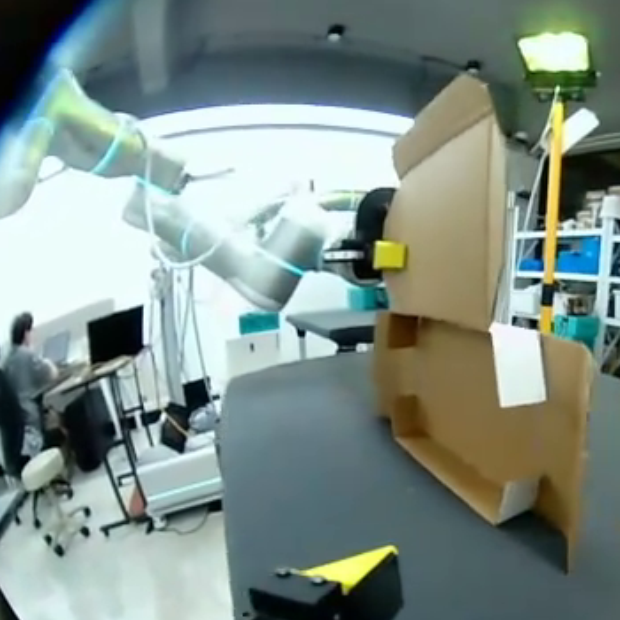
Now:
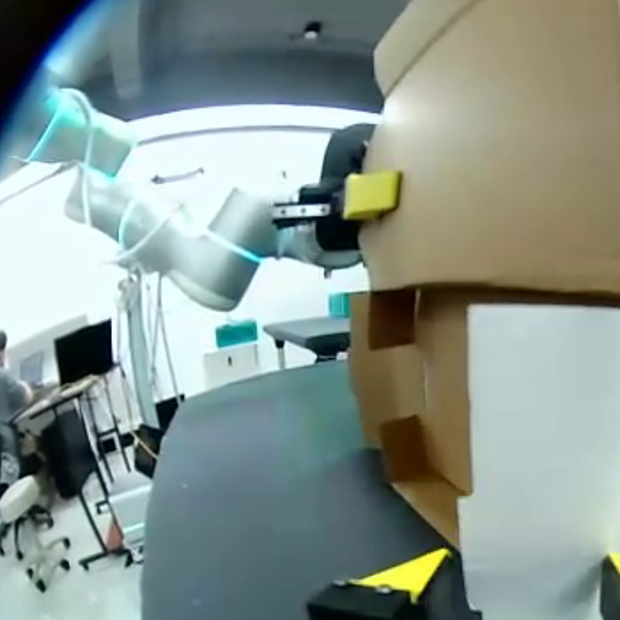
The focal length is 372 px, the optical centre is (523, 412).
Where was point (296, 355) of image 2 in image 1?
[317, 344]
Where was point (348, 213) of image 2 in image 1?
[375, 267]
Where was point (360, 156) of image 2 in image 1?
[383, 216]
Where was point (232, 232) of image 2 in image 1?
[282, 251]
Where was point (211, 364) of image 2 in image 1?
[234, 349]
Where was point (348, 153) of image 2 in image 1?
[374, 211]
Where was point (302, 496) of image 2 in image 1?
[339, 442]
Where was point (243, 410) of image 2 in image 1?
[287, 388]
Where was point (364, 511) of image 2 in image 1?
[380, 450]
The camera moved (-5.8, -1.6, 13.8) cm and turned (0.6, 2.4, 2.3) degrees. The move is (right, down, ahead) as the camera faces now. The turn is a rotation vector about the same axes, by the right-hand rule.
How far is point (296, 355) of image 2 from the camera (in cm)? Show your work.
In image 1: (317, 344)
Lens distortion: too large to triangulate
Depth ≈ 223.8 cm
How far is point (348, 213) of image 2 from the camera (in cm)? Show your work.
In image 1: (375, 267)
Lens distortion: too large to triangulate
Depth ≈ 16.8 cm
